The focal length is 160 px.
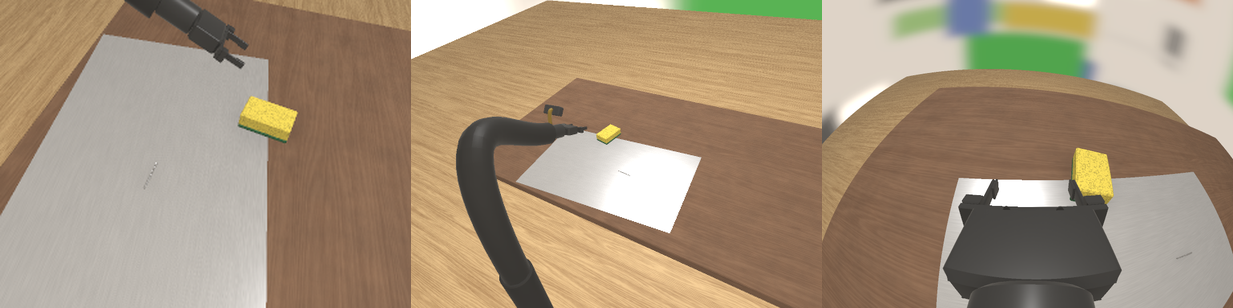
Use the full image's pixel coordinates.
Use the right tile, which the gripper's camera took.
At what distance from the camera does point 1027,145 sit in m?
0.298

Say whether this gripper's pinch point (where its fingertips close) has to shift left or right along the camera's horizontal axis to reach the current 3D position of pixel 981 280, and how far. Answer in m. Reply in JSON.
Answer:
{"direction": "left", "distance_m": 0.024}

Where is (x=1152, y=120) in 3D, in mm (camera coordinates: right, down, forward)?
(479, -125, 470)

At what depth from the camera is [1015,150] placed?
286mm

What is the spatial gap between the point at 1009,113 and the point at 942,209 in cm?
27.2

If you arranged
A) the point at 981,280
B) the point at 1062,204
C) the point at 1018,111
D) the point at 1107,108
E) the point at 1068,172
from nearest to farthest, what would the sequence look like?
the point at 981,280 → the point at 1062,204 → the point at 1068,172 → the point at 1018,111 → the point at 1107,108

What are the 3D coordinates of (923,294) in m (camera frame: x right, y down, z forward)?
(-0.116, 0.155, 0.100)

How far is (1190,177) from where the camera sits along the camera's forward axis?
0.861 feet

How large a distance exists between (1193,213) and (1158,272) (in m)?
0.181

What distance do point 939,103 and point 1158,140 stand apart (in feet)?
2.206

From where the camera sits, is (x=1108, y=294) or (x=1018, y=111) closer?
(x=1108, y=294)

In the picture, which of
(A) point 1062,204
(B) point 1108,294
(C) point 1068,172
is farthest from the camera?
(C) point 1068,172

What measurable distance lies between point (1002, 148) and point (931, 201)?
0.153 metres

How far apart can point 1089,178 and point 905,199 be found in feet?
0.903

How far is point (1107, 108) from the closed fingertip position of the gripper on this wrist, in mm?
463

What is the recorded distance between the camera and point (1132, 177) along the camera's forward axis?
256 millimetres

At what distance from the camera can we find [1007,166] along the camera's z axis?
25.6 centimetres

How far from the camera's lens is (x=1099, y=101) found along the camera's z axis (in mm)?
518

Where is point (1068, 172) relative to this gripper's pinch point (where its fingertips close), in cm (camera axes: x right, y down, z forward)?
(6.1, 0.0, 10.6)

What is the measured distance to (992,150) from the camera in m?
0.281

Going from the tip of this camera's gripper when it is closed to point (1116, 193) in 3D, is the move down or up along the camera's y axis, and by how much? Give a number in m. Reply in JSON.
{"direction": "down", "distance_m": 0.035}

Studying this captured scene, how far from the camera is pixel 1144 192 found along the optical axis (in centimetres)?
22.9

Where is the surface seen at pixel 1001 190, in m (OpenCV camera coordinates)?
(-0.037, 0.051, 0.221)

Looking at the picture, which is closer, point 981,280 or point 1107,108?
point 981,280

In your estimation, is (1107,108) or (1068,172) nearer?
(1068,172)

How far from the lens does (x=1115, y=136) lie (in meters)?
0.352

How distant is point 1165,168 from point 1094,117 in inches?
9.30
